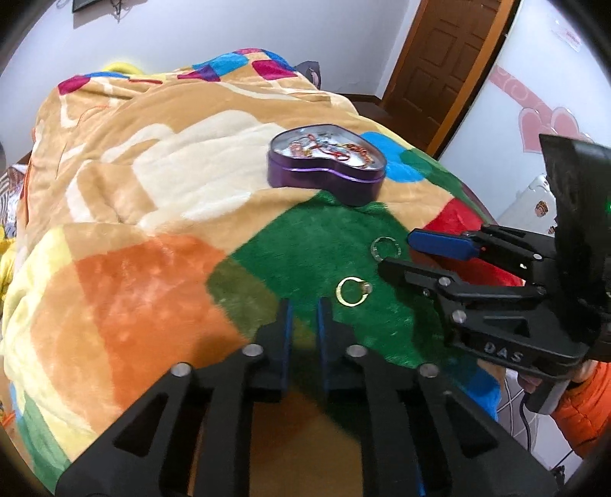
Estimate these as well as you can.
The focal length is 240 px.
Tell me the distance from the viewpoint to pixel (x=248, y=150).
Looks like 22.1cm.
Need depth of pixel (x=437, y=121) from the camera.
142.2cm from the camera.
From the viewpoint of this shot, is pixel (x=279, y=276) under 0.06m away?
no
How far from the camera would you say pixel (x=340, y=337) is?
It's roughly 9.0cm from the lens.
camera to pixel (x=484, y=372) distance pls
Approximately 11.4cm.
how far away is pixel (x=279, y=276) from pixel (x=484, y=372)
It's about 16.6cm.
